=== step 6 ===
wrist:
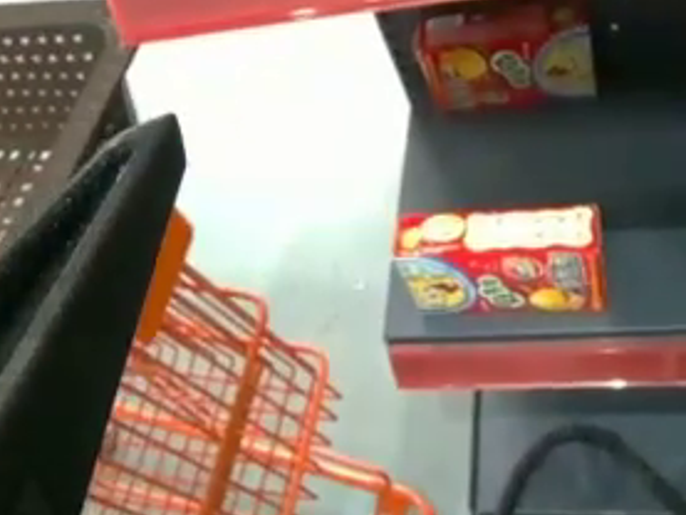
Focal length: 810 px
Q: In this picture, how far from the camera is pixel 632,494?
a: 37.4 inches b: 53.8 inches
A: a
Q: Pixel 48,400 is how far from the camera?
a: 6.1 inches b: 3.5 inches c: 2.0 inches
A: b
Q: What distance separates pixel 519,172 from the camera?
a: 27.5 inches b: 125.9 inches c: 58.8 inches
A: a
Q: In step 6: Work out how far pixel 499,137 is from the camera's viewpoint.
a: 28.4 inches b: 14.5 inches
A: a
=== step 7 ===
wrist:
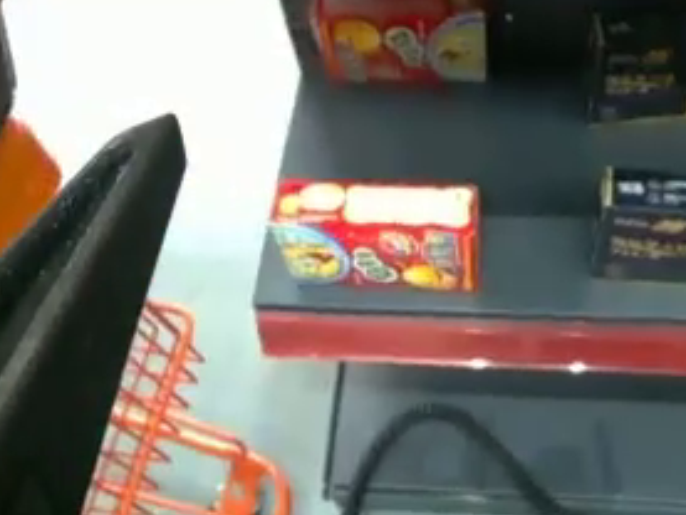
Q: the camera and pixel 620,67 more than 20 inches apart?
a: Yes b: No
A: a
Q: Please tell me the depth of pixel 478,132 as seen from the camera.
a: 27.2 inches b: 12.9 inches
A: a
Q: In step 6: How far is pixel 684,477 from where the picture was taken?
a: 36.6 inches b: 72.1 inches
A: a
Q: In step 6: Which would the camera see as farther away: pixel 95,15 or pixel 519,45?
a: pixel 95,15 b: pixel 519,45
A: b
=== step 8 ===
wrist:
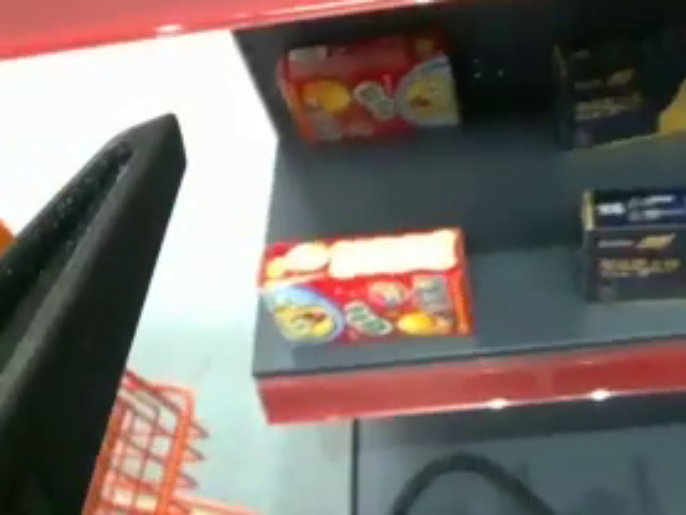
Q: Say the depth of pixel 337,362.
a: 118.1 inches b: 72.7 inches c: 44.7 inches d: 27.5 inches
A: d
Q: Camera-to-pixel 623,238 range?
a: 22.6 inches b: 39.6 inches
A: a
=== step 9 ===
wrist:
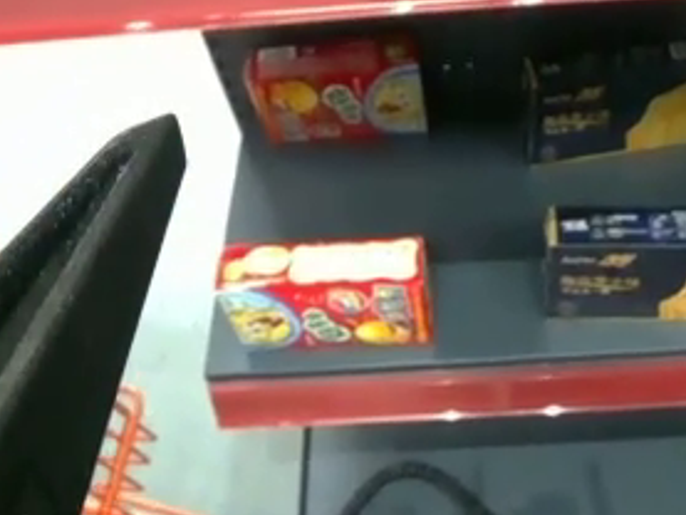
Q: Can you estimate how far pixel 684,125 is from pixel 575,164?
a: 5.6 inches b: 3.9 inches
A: b
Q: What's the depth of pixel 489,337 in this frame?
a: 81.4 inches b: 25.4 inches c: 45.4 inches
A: b
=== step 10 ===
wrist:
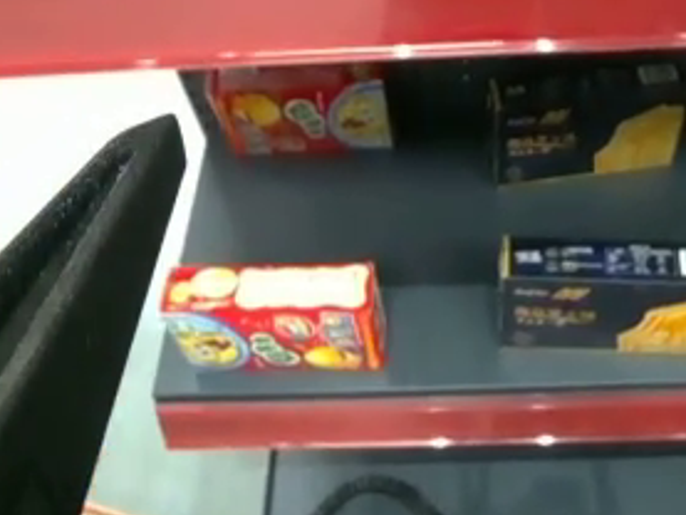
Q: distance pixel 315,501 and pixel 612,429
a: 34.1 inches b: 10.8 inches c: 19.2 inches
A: c
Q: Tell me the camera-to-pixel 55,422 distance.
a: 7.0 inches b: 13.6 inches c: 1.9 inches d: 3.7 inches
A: d
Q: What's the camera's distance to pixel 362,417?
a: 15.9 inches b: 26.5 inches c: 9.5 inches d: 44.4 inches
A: b
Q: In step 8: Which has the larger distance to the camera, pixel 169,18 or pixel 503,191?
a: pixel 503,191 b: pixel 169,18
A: a
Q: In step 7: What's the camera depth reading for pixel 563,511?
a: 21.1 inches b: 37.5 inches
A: b
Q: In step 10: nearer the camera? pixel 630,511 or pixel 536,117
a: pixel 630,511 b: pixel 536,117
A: b
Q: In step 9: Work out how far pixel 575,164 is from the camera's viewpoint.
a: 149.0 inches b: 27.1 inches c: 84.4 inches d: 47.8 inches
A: b
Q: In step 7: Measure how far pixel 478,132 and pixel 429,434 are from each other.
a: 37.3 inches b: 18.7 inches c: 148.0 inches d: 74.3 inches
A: b
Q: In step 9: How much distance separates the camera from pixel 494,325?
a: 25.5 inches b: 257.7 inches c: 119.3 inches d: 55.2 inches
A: a
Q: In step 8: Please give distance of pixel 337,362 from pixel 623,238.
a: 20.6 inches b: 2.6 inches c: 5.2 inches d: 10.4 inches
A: d
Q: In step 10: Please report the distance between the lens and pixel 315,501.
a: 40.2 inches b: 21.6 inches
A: a
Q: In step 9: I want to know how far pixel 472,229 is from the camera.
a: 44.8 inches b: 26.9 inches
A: b
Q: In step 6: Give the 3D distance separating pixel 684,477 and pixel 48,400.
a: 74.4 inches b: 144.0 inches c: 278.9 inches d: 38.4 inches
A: d
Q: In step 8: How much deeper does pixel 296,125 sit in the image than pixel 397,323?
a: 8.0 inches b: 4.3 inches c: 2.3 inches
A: b
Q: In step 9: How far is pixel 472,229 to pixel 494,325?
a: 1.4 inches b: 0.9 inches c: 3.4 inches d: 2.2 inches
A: c
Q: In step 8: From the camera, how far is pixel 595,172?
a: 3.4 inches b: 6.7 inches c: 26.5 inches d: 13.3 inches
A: c
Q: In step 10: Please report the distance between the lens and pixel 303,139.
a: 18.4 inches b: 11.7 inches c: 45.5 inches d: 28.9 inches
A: d
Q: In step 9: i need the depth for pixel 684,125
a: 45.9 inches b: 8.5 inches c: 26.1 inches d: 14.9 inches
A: c
